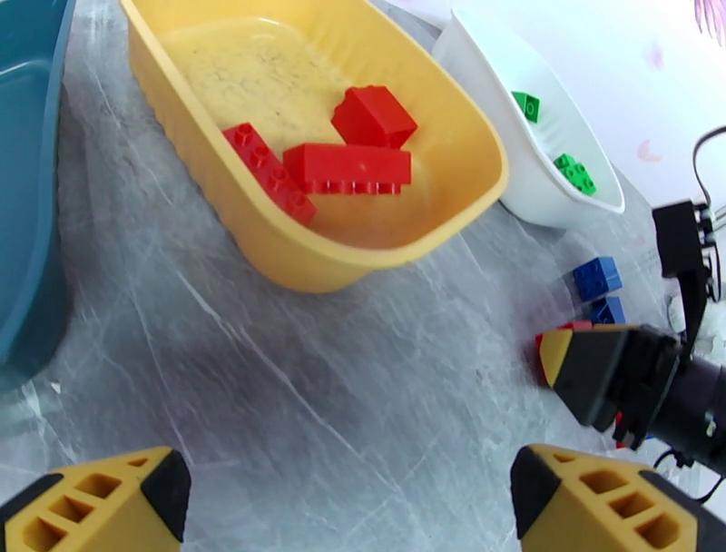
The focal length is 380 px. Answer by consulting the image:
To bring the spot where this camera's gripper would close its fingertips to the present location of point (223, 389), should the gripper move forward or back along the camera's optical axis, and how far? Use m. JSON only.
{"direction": "forward", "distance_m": 0.063}

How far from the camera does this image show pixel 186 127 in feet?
0.475

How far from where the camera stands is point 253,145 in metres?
0.170

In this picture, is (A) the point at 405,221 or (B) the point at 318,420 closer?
(B) the point at 318,420

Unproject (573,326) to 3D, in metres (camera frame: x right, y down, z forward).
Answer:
(0.154, 0.029, 0.231)

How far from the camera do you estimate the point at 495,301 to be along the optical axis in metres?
0.242

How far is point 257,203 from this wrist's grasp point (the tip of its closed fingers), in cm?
8.6

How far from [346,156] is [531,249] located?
0.607 ft

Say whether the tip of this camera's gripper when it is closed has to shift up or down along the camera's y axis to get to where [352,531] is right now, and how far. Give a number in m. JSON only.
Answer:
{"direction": "down", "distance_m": 0.067}

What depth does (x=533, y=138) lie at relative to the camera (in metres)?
0.228

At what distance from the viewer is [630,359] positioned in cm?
15.7

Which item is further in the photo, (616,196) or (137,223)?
(616,196)

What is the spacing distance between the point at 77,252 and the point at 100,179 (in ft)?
0.139

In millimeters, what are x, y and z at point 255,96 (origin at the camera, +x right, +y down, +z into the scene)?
(-62, -119, 215)

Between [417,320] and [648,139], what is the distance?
57.6cm

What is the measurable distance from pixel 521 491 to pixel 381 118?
0.199 meters

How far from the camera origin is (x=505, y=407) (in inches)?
8.49

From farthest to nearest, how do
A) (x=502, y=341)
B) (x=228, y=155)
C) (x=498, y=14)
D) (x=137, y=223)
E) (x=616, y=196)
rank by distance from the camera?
(x=498, y=14) → (x=616, y=196) → (x=502, y=341) → (x=137, y=223) → (x=228, y=155)

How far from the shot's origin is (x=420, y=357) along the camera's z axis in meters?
0.202

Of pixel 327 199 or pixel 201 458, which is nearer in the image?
pixel 201 458

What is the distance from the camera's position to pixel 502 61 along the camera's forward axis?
367 mm

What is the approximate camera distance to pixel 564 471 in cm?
6.9

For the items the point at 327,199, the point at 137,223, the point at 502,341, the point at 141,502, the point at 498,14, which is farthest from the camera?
the point at 498,14

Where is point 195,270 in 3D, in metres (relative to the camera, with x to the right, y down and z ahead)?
(-0.073, -0.007, 0.167)

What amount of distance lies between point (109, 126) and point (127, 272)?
0.309 feet

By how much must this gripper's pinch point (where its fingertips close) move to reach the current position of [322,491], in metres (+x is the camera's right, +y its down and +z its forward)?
(-0.016, 0.045, 0.064)

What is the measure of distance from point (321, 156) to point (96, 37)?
217mm
